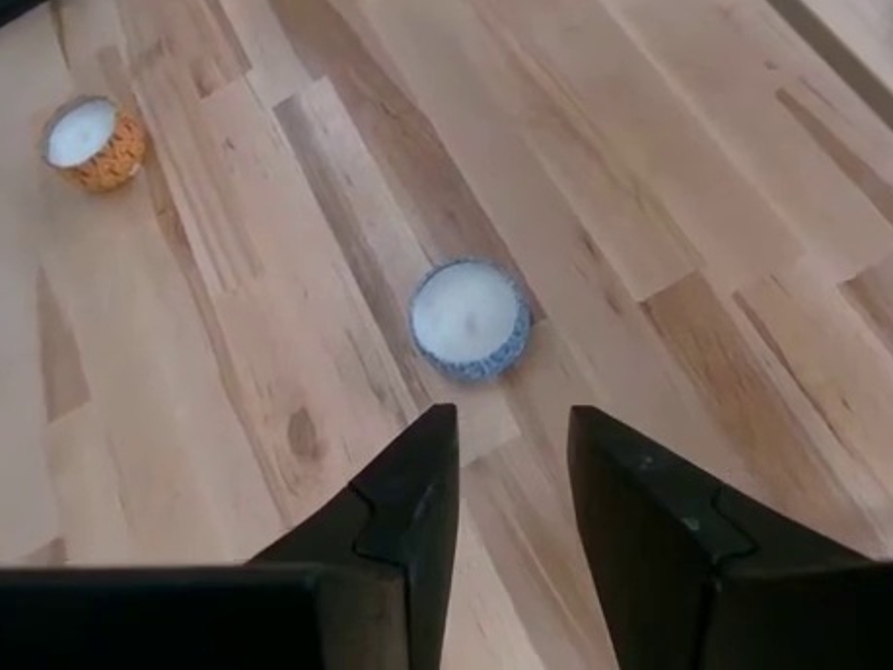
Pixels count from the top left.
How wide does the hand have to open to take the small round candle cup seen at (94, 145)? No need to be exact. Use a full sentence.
The true width of the small round candle cup seen at (94, 145) is 3 inches.
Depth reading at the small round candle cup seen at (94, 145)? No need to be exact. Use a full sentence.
Looking through the camera, the small round candle cup seen at (94, 145) is about 16 inches away.
